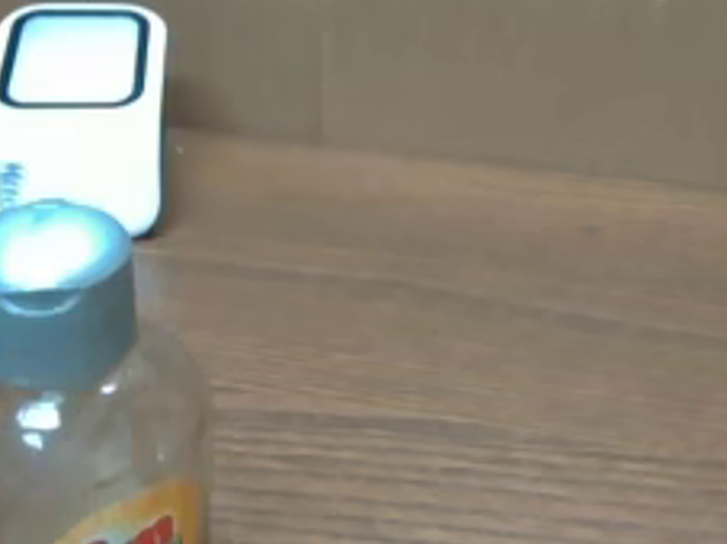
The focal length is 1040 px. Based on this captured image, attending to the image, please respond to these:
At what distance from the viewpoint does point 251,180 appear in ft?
1.977

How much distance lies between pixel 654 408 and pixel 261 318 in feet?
0.580

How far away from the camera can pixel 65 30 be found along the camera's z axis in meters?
0.560

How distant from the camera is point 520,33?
59.1 cm

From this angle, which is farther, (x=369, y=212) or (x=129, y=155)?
(x=369, y=212)

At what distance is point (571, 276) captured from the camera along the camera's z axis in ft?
1.693

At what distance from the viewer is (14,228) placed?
20.1 centimetres

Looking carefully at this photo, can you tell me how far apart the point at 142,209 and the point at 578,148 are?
0.848 ft

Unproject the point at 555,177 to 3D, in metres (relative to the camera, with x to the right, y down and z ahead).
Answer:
(0.117, -0.058, 0.620)

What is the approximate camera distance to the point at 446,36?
1.977 feet

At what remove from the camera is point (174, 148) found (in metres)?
0.641

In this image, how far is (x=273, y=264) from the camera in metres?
0.521

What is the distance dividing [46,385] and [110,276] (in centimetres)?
2.4

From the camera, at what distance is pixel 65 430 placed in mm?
206

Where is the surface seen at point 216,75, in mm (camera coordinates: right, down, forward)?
(-91, -124, 651)

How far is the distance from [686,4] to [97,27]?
0.324m

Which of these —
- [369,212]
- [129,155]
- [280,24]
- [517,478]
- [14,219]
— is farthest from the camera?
[280,24]

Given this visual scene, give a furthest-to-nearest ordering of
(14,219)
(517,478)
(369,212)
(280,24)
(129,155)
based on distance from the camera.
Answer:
1. (280,24)
2. (369,212)
3. (129,155)
4. (517,478)
5. (14,219)

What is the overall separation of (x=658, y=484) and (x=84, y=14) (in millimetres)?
389

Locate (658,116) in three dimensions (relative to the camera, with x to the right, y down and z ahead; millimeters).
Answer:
(173, -91, 594)

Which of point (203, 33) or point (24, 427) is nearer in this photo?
point (24, 427)

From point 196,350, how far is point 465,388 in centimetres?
11.6

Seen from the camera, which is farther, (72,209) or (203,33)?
(203,33)
